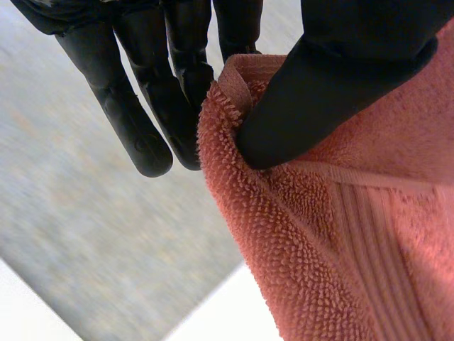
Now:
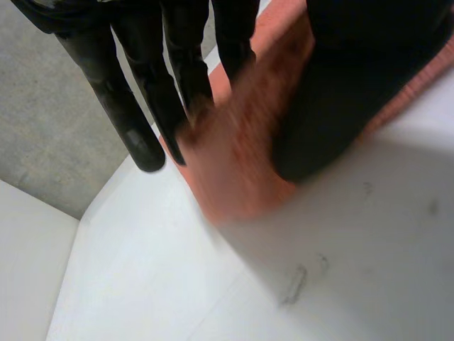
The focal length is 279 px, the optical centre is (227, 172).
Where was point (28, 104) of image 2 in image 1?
[117, 269]
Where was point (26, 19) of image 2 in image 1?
[137, 207]
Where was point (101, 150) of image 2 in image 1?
[162, 313]
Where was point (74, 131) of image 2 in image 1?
[146, 295]
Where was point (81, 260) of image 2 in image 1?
out of view
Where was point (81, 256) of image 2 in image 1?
out of view
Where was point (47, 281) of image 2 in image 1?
out of view
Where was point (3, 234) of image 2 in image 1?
out of view
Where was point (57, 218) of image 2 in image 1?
out of view
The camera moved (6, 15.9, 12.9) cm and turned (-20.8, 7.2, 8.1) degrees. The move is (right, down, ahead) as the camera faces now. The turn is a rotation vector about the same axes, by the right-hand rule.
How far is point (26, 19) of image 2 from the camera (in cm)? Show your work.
Same point in image 1: (137, 207)
Lens distortion: small
Without the rotation = (137, 207) rotated by (20.8, -7.2, -8.1) degrees = (94, 120)
Parallax in y = 120 - 19 = 101 px
Pixels from centre = 120 - 172 = -52 px
Depth = (focal length × move down - pixels from centre × move ahead) / parallax = (279 × 15.9 - (-52) × 12.9) / 101 = (4436.1 - (-670.8)) / 101 = 5106.9 / 101 = 50.6 cm
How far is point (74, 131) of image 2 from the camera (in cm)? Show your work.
Same point in image 1: (146, 295)
Lens distortion: small
Without the rotation = (146, 295) rotated by (20.8, -7.2, -8.1) degrees = (126, 201)
Parallax in y = 201 - 131 = 70 px
Pixels from centre = 201 - 172 = 29 px
Depth = (focal length × move down - pixels from centre × move ahead) / parallax = (279 × 15.9 - 29 × 12.9) / 70 = (4436.1 - 374.1) / 70 = 4062 / 70 = 58.0 cm
